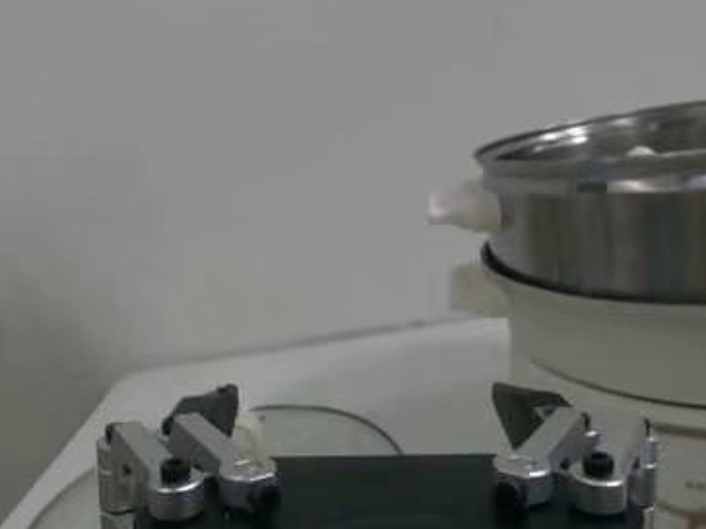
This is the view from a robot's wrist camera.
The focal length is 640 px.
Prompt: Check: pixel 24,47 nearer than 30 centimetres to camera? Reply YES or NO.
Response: NO

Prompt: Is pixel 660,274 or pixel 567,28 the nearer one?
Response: Pixel 660,274 is closest.

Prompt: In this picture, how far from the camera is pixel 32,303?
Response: I'd say 75.9 centimetres.

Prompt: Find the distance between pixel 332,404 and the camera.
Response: Approximately 60.7 centimetres.

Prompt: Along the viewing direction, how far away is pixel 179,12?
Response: That's 67.2 centimetres.

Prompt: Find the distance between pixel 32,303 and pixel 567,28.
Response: They're about 69.1 centimetres apart.

